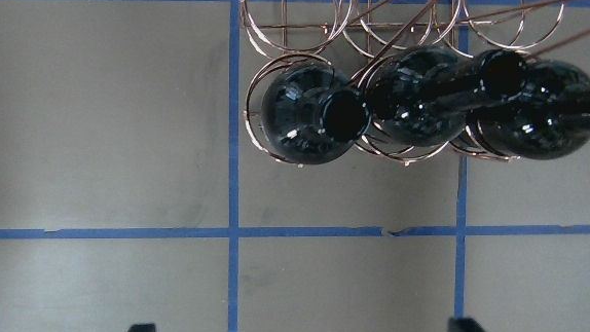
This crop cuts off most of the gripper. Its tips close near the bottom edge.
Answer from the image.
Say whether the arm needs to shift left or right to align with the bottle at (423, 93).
right

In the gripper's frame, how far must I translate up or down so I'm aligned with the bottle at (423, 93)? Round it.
up: 8 centimetres

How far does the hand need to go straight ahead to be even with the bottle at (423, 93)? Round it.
15 centimetres

